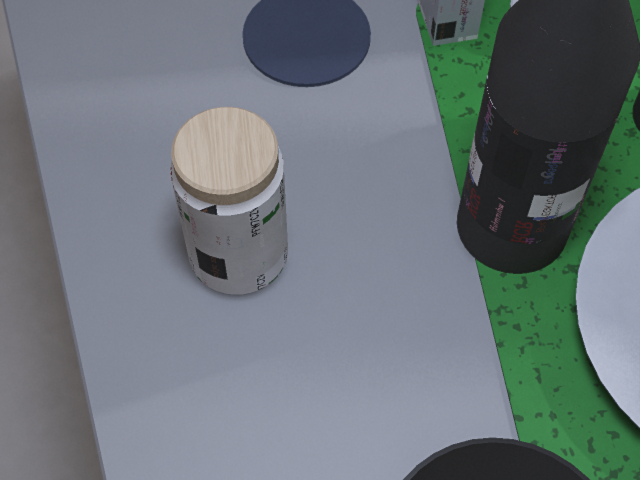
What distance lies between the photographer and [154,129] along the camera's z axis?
76.0 cm

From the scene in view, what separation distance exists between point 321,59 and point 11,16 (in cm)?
24.4

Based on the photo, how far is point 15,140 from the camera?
5.526ft

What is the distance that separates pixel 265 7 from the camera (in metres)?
0.81

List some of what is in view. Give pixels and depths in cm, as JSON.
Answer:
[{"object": "jar", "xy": [231, 199], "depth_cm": 59.1}]

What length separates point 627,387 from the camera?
639 mm

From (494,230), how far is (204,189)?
0.19 m

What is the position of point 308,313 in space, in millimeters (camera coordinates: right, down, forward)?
(-7, 48, 686)

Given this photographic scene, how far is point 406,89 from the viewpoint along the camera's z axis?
0.78 metres

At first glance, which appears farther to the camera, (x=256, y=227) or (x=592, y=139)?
(x=256, y=227)

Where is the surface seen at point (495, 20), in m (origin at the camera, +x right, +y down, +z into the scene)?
(0.135, -0.169, 0.809)

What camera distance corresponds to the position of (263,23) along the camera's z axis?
805 millimetres

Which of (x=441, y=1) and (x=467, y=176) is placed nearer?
(x=467, y=176)

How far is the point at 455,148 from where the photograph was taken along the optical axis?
74.8cm

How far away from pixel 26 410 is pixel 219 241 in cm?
92.8

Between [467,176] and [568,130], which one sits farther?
[467,176]

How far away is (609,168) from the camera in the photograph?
740mm

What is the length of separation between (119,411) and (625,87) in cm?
35.5
